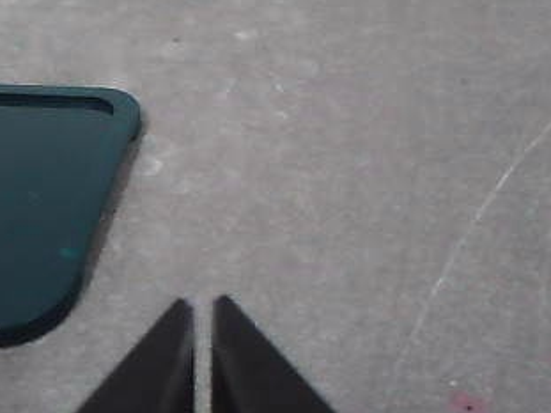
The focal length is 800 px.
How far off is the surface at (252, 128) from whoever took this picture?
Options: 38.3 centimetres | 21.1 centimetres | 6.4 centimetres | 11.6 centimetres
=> 38.3 centimetres
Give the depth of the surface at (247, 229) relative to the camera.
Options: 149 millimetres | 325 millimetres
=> 325 millimetres
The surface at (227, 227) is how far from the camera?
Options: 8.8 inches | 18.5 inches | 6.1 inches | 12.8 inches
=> 12.8 inches
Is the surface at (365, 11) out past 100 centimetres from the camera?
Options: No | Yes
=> No
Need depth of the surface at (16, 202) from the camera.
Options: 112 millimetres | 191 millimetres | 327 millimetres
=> 327 millimetres
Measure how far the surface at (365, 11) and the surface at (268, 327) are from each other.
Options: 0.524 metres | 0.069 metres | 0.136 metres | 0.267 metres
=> 0.267 metres
